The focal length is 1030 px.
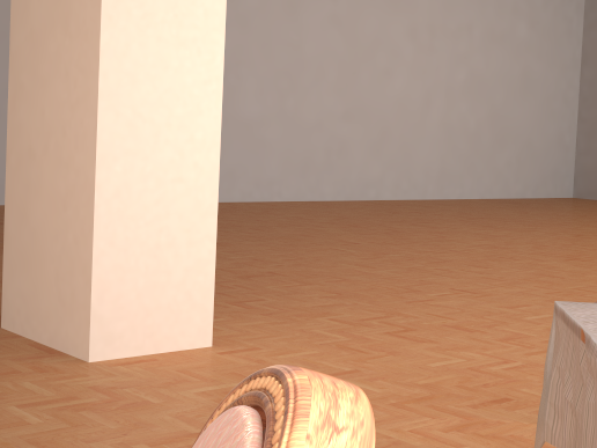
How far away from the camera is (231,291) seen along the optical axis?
265 inches

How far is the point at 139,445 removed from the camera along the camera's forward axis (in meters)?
3.46

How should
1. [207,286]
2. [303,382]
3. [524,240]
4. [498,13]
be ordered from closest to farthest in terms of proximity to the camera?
[303,382] < [207,286] < [524,240] < [498,13]

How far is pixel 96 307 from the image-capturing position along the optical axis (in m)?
4.60

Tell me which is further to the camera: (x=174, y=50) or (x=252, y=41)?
(x=252, y=41)

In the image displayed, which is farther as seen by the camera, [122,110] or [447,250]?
[447,250]

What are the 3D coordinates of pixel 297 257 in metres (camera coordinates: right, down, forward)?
(0.00, 0.28, 8.61)

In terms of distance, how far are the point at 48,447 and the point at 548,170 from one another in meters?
16.9

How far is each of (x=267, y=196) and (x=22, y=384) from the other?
1084 centimetres

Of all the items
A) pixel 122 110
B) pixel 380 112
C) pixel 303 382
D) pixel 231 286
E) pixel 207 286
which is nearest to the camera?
pixel 303 382

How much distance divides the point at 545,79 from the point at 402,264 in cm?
1154

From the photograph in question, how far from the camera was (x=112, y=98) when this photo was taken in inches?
179

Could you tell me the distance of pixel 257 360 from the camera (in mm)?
4760

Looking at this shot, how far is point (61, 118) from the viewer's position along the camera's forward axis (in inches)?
187

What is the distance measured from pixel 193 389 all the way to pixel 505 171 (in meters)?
14.9

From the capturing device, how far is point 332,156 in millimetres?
15684

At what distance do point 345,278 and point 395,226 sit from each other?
14.7 feet

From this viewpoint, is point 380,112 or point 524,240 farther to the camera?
point 380,112

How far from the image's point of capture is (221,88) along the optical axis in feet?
16.1

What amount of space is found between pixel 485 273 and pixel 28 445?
524 centimetres

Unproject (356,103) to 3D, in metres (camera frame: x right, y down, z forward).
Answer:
(0.91, -1.87, 15.90)

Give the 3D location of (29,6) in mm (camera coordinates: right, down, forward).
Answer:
(-1288, -1046, 4981)

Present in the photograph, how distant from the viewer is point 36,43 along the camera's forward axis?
4.93m
